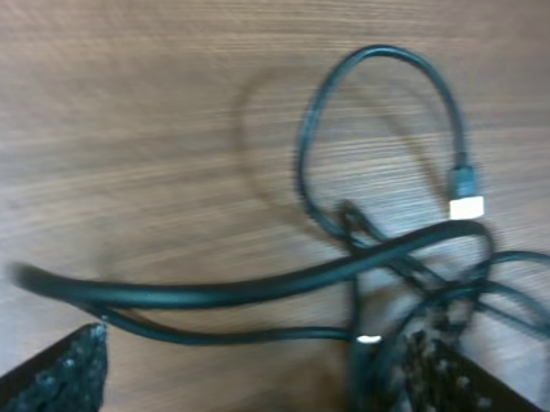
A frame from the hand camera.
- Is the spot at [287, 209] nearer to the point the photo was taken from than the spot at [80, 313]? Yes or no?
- no
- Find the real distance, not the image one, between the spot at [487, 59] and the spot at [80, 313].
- approx. 302 mm
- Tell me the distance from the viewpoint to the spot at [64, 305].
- approx. 176 mm
